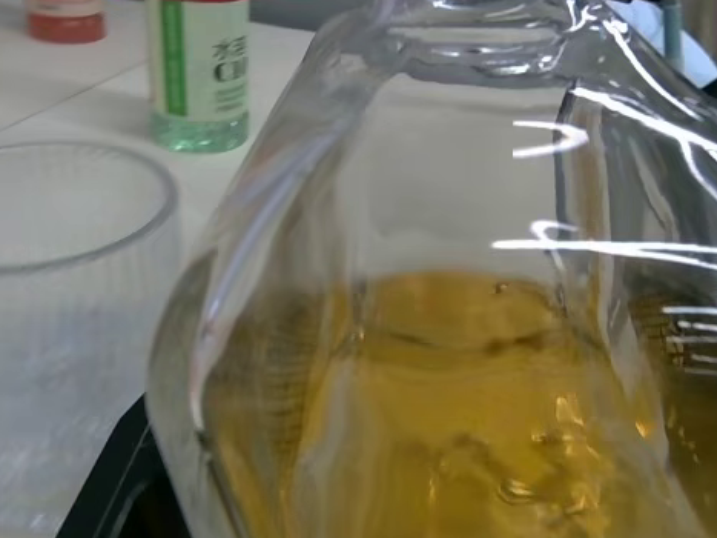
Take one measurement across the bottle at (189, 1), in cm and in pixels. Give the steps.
True size ≈ 5.7 cm
Edge pixels: (146, 1), (247, 1)
Size in the image = 247 - 146 = 101 px
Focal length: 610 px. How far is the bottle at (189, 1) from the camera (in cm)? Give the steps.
Depth = focal length * true size / size in the image = 610 * 5.7 / 101 = 34.4 cm
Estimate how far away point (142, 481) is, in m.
0.064
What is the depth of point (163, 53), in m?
0.355
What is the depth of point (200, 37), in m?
0.352
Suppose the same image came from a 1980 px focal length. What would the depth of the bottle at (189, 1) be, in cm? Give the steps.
Depth = focal length * true size / size in the image = 1980 * 5.7 / 101 = 111.7 cm
